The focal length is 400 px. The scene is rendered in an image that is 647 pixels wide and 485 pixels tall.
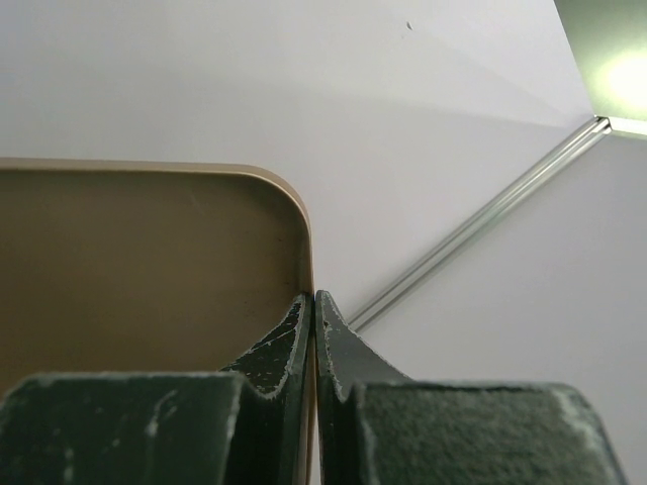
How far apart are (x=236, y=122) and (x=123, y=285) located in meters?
0.538

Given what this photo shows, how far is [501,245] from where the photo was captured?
752 millimetres

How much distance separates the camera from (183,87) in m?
0.597

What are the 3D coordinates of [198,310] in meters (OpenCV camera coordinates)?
(-0.048, 0.025, 0.151)

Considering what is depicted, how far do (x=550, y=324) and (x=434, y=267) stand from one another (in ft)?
0.905

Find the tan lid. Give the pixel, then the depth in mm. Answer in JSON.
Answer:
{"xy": [142, 263], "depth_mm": 142}

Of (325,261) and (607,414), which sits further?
(325,261)

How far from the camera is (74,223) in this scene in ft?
0.441

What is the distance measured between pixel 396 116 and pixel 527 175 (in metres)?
0.320

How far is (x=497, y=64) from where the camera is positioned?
27.69 inches

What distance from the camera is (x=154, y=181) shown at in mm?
128

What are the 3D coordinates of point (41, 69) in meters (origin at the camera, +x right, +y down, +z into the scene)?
(-0.392, -0.246, 0.545)

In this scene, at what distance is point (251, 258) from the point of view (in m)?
0.141

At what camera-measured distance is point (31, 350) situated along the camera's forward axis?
15.7cm

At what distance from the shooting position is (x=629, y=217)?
0.630m

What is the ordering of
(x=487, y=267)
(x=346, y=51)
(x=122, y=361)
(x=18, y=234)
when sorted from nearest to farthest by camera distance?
(x=18, y=234) < (x=122, y=361) < (x=346, y=51) < (x=487, y=267)

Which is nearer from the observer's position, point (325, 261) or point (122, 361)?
point (122, 361)

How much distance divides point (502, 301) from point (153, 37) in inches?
26.55
